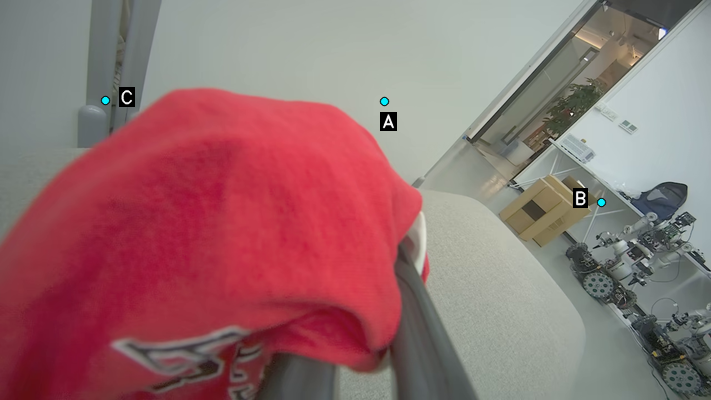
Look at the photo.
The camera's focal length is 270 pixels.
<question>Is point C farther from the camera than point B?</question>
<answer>no</answer>
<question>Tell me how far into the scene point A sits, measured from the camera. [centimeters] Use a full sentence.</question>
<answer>Point A sits 76.1 cm from the camera.</answer>
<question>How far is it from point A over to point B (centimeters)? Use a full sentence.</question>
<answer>The actual distance between point A and point B is close to 334.1 cm.</answer>
